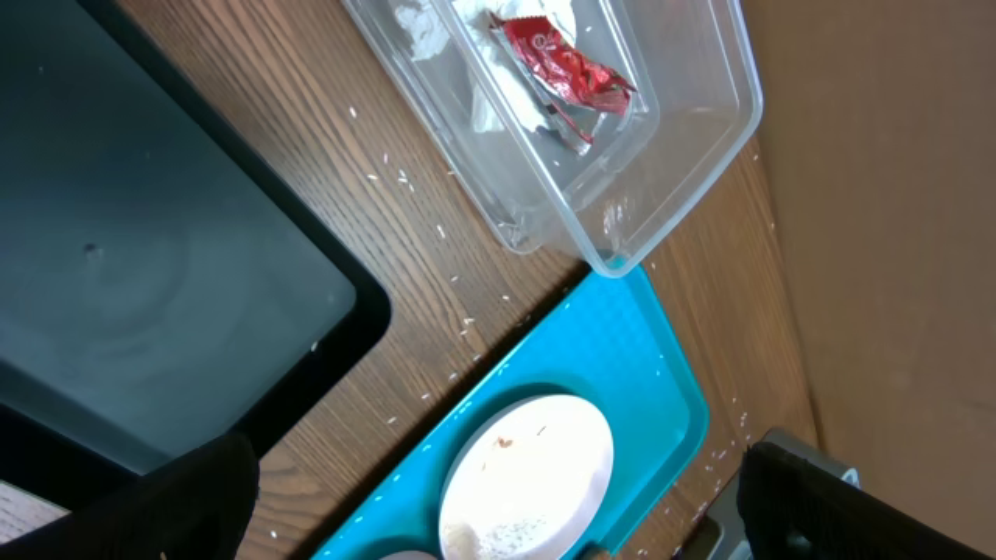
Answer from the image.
Tell me whether the black tray at column 156, row 311 is left or right of the end effector. -> Pretty sure it's left.
How far is the black tray at column 156, row 311 beyond where the jaws currently end, along the gripper axis? -> 0.170m or so.
